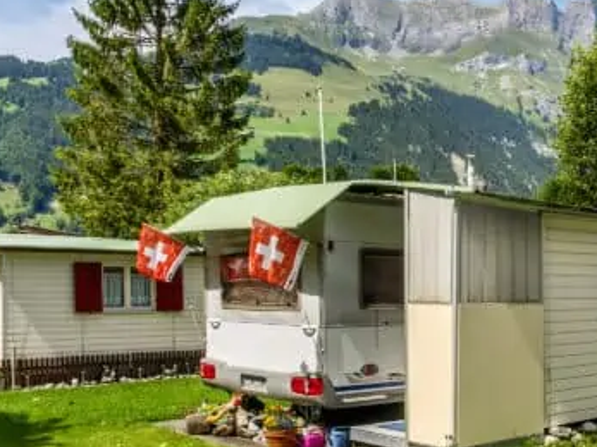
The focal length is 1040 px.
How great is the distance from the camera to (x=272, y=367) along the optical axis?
13.7 m

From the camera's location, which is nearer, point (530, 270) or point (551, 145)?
point (530, 270)

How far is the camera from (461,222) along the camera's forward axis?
38.7 feet

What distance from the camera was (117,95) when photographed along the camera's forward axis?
39.1m

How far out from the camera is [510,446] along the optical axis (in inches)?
487

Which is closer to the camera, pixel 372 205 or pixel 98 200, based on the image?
pixel 372 205

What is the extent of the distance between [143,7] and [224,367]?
27315 millimetres

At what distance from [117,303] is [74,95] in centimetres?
1992

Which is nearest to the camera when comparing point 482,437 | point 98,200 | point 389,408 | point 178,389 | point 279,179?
point 482,437

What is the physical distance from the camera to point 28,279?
20487 mm

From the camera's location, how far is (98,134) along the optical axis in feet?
128

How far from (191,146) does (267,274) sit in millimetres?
25994

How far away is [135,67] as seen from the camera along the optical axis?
3829 cm

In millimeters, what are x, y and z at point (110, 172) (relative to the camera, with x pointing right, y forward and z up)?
(-6950, 38440, 1889)

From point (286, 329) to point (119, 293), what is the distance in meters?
9.05

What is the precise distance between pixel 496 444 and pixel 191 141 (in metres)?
27.3

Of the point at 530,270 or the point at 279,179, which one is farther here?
the point at 279,179

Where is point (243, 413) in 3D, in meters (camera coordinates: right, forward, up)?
(-0.75, 14.27, -2.59)

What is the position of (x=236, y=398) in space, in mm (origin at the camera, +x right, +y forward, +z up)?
(-858, 14468, -2415)

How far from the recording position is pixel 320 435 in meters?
13.0

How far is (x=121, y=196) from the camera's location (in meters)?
38.0

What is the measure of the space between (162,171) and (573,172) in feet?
48.0

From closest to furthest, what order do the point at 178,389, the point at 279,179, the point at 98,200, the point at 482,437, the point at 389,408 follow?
the point at 482,437 < the point at 389,408 < the point at 178,389 < the point at 279,179 < the point at 98,200
